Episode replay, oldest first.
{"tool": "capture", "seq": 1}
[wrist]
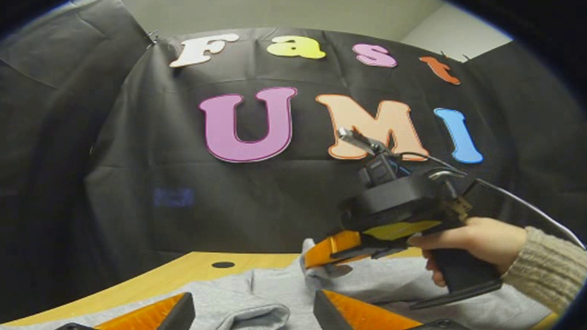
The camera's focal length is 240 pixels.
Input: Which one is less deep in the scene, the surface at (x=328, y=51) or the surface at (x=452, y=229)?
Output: The surface at (x=452, y=229)
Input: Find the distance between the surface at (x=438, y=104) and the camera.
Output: About 71.4 cm
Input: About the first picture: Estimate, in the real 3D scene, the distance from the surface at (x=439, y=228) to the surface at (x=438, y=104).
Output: About 74.6 cm
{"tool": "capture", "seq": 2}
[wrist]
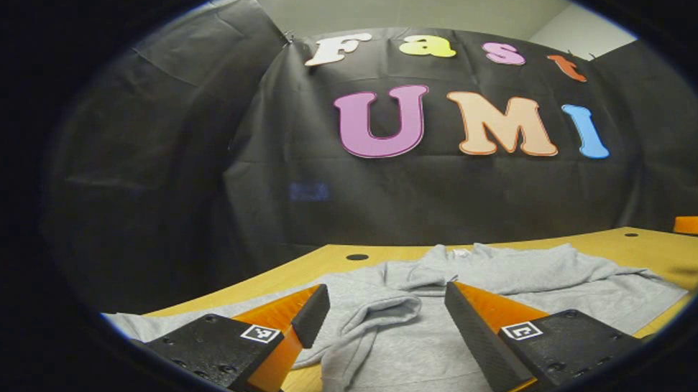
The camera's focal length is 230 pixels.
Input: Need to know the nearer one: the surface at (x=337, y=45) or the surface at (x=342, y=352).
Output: The surface at (x=342, y=352)
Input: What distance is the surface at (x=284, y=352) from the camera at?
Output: About 7.1 cm
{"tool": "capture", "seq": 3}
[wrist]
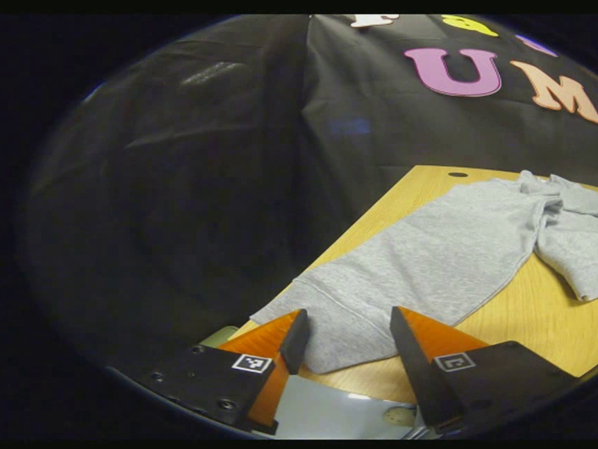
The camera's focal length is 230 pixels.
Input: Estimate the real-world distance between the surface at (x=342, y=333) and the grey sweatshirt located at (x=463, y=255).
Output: About 14.5 cm
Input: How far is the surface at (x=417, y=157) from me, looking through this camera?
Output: About 62.6 cm
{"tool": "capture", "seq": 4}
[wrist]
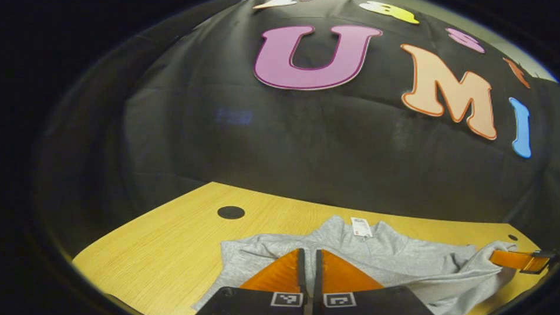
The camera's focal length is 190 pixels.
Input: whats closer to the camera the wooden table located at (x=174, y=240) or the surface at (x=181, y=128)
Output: The wooden table located at (x=174, y=240)
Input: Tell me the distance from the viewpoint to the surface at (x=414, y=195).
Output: About 38.1 cm
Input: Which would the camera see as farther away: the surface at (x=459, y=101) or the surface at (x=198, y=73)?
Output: The surface at (x=198, y=73)
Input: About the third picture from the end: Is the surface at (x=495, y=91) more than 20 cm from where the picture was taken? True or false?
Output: True
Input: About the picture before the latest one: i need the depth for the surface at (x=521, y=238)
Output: About 15.5 cm
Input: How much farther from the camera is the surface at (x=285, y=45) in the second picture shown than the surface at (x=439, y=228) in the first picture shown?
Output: 61.6 cm
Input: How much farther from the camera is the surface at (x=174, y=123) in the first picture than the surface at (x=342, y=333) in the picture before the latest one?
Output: 54.3 cm
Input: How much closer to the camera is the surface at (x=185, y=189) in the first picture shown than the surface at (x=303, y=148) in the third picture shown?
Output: 10.8 cm
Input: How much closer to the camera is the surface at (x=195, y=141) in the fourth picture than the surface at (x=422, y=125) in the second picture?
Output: 13.7 cm
